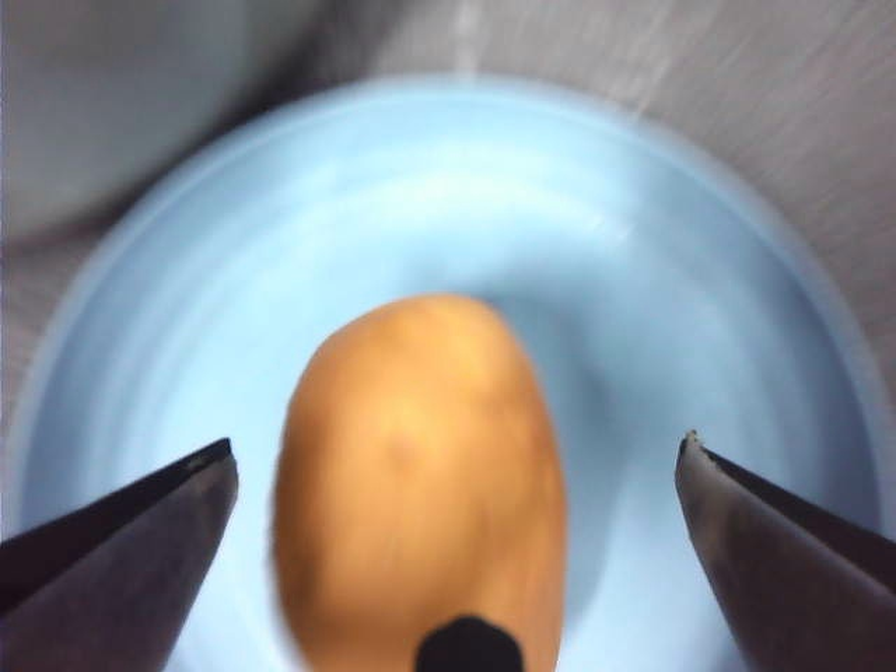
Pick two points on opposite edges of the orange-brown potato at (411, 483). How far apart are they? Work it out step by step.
Actual size ≈ 5.4 cm
Endpoints: (276, 483), (562, 483)
Size in the image = 562 - 276 = 286 px
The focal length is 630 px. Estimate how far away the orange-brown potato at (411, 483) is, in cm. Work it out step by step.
Distance from the camera = focal length · actual size / size in the image = 630 · 5.4 / 286 = 11.9 cm
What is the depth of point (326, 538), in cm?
11.1
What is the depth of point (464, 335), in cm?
11.8
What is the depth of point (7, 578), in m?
0.076
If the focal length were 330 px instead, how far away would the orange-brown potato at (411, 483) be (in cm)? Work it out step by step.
Distance from the camera = focal length · actual size / size in the image = 330 · 5.4 / 286 = 6.2 cm
